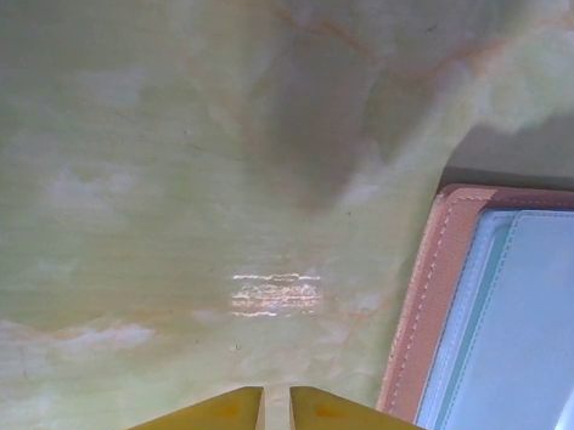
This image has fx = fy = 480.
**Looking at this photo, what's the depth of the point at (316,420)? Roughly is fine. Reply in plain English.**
In camera coordinates, the point at (316,420) has a depth of 74 mm.

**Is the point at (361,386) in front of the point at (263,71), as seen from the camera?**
no

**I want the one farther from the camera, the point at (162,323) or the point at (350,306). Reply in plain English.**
In terms of distance to the camera, between the point at (162,323) and the point at (350,306) the larger belongs to the point at (350,306).

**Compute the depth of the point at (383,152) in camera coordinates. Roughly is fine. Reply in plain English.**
In camera coordinates, the point at (383,152) has a depth of 107 mm.

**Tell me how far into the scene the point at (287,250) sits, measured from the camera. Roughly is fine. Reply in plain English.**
The point at (287,250) appears at a camera distance of 105 mm.

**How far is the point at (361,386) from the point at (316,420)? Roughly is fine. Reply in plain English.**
The point at (316,420) lies at a distance from the point at (361,386) of about 62 mm.

